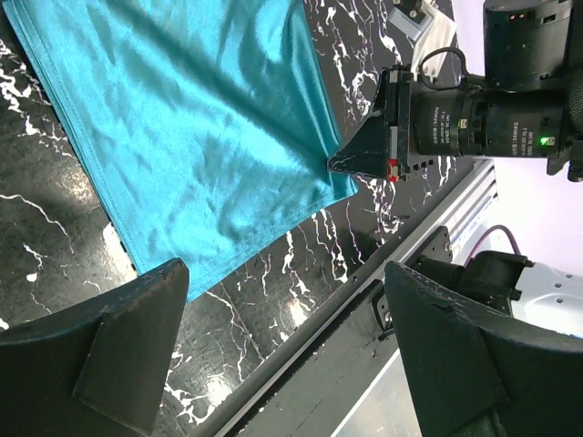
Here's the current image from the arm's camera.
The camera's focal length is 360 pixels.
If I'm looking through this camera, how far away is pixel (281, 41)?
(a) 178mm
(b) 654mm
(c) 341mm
(c) 341mm

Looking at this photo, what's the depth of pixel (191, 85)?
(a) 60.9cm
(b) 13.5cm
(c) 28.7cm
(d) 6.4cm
(c) 28.7cm

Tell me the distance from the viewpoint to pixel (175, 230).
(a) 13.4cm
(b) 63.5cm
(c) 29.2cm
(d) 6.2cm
(c) 29.2cm

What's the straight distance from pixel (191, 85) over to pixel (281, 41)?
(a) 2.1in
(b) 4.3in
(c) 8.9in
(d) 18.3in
(b) 4.3in

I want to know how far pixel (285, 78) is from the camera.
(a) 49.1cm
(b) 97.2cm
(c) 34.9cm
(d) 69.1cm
(c) 34.9cm

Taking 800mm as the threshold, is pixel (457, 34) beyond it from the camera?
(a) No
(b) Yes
(a) No

